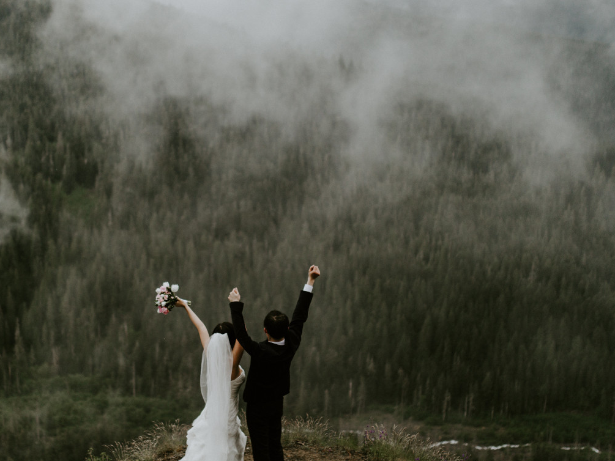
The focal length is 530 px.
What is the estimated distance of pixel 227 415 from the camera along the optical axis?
9.73 meters

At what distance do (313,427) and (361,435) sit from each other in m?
1.77

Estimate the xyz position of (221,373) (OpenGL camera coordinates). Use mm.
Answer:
(-1657, -2830, -9730)

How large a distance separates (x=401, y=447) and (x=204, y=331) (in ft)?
24.2

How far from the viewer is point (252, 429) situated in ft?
31.5

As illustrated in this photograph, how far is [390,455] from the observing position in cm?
1339

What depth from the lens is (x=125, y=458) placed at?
13.4 m

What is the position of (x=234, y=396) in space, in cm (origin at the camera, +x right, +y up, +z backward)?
(-142, -329, -982)

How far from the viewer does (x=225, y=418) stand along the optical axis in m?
9.73

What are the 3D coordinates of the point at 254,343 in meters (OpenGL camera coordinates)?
(-0.94, -2.04, -8.91)

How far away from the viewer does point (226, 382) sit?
31.8 ft

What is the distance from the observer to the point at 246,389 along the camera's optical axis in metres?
9.55

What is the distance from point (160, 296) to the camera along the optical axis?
9904mm

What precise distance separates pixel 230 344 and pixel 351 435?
669 cm

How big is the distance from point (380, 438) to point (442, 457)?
1.65 m

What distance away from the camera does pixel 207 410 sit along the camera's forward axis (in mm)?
10009

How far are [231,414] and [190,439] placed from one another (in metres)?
1.29
